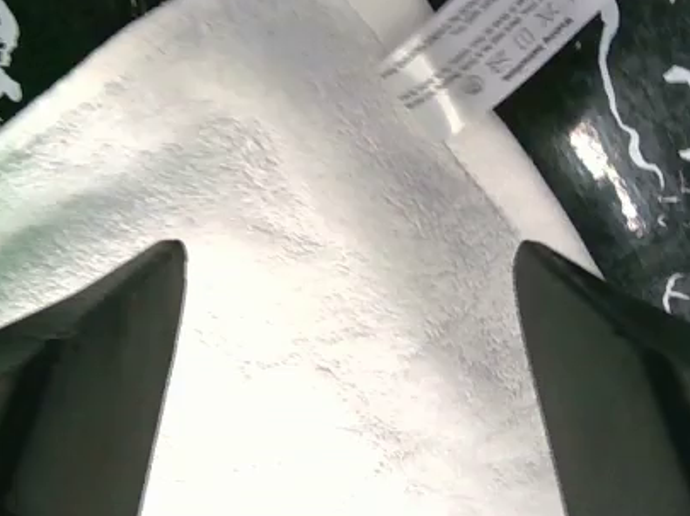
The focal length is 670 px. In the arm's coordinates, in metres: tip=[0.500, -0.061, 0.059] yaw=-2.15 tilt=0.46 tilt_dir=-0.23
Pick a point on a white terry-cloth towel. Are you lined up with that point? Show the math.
White terry-cloth towel: pixel (355, 426)
Spot straight below the gripper: (373, 180)
Gap right in the picture ≈ -0.008 m
Gap up in the picture ≈ -0.101 m
Picture right, in the arm's axes = (cos(yaw), sin(yaw)) = (cos(-2.15), sin(-2.15)) = (-0.547, -0.837)
Picture up, in the arm's axes = (-sin(yaw), cos(yaw)) = (0.837, -0.547)
Move = gap right * picture right + gap up * picture up = -0.008 * (-0.547, -0.837) + (-0.101) * (0.837, -0.547) = (-0.080, 0.062) m
Goal = tip + move = (0.500, -0.061) + (-0.080, 0.062) = (0.420, 0.001) m
Distance to move = sqrt((-0.080)^2 + 0.062^2) = 0.101 m
Lined up (within 0.02 m)? 0.101 >= 0.02, so no
